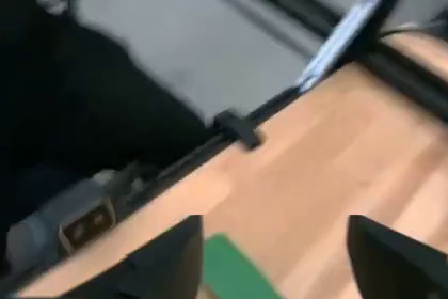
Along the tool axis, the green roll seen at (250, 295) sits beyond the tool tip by 4.7in.
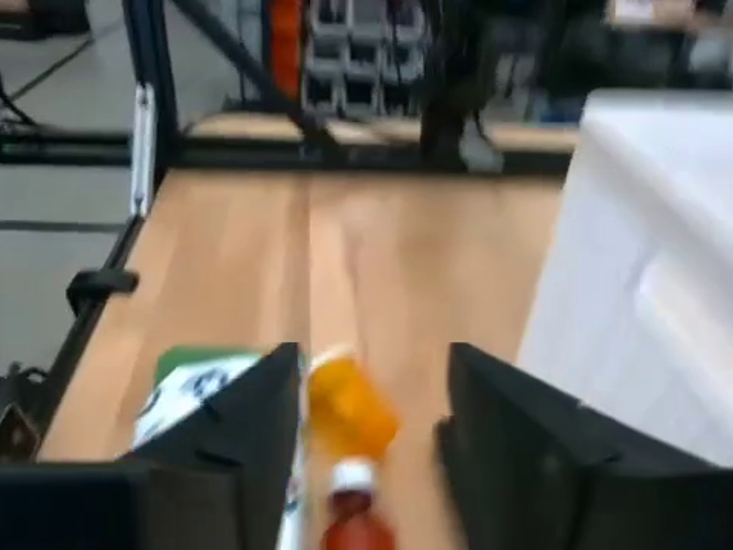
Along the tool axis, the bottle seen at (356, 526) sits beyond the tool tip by 4.4in.
